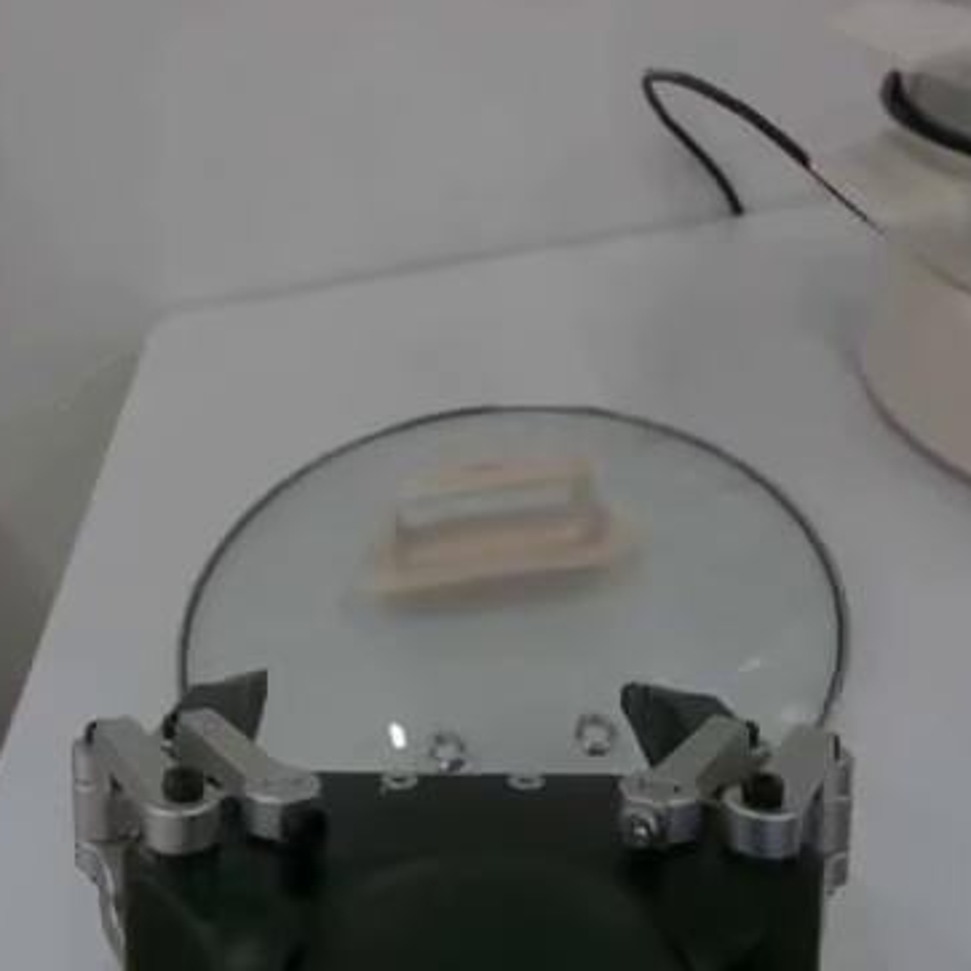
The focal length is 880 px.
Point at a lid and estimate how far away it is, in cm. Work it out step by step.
Position in the image: (517, 560)
Opposite edges: (196, 589), (838, 589)
Span in the image = 838 − 196 = 642 px
Real span ≈ 28.5 cm
Distance from the camera = focal length × real span / span in the image = 880 × 28.5 / 642 = 39.1 cm
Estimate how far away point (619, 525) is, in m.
0.371
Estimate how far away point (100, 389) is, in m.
0.704
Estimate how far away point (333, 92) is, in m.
0.595
